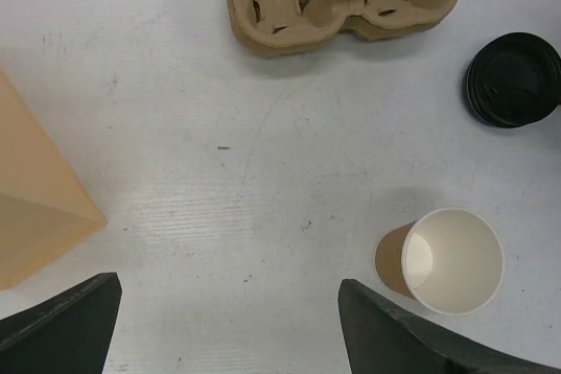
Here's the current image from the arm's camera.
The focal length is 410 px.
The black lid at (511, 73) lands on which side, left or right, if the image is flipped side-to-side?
left
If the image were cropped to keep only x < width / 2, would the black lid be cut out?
yes
